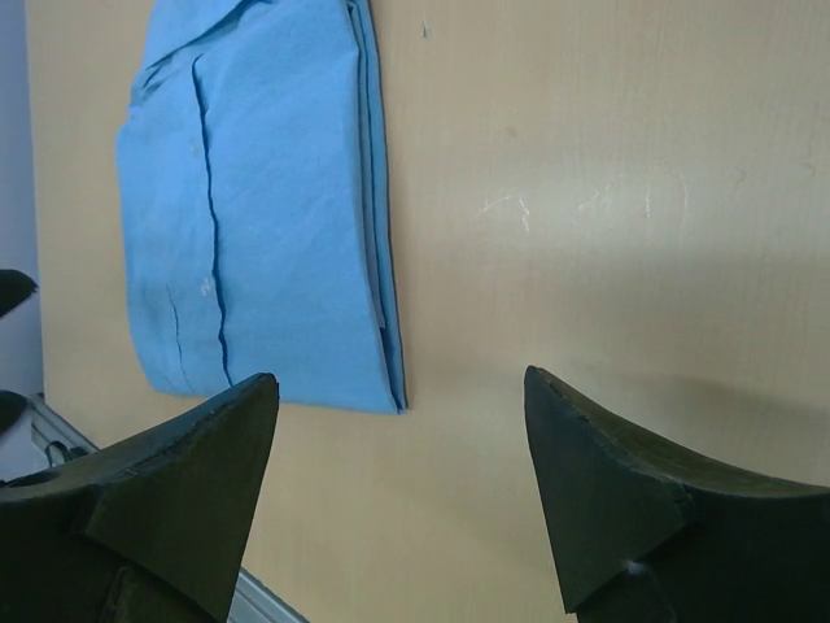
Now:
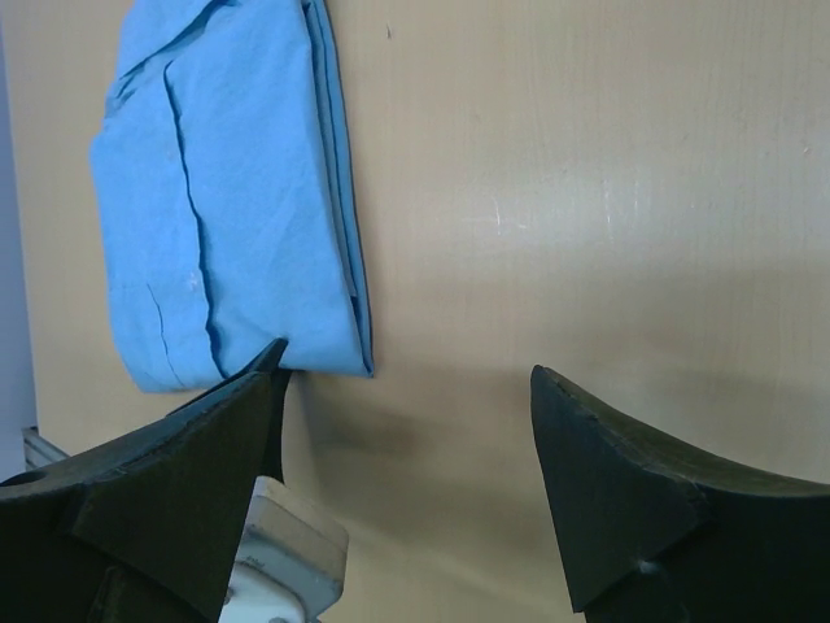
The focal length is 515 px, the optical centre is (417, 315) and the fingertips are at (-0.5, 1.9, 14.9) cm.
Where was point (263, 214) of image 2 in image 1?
[285, 222]
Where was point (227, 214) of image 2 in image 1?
[246, 218]
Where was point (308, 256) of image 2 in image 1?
[332, 273]
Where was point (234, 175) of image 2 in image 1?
[256, 177]
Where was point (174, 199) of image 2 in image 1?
[194, 197]
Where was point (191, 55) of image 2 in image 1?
[222, 49]
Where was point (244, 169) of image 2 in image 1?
[268, 171]
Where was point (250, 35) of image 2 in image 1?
[290, 34]
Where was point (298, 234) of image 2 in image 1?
[324, 249]
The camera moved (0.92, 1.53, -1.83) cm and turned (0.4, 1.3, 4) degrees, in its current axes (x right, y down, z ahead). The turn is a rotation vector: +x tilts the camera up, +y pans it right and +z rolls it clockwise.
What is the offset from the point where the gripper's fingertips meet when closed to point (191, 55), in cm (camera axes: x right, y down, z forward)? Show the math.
Same point in image 1: (222, 49)
Lens distortion: small, but the point shifts too little to triangulate reliably
Depth by eye: about 29.4 cm
Right of the camera: about -13.1 cm
Down from the camera: about -15.1 cm
Offset = (right, down, depth) - fingertips = (-13.1, -15.1, 29.4) - (-0.5, 1.9, 14.9) = (-12.6, -17.0, 14.5) cm
Between the fingers? no
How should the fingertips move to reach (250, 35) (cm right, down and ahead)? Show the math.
Same point in image 1: (290, 34)
Lens distortion: small, but the point shifts too little to triangulate reliably
Depth by eye: about 26.6 cm
Right of the camera: about -8.7 cm
Down from the camera: about -14.6 cm
Offset = (right, down, depth) - fingertips = (-8.7, -14.6, 26.6) - (-0.5, 1.9, 14.9) = (-8.2, -16.5, 11.7) cm
Between the fingers? no
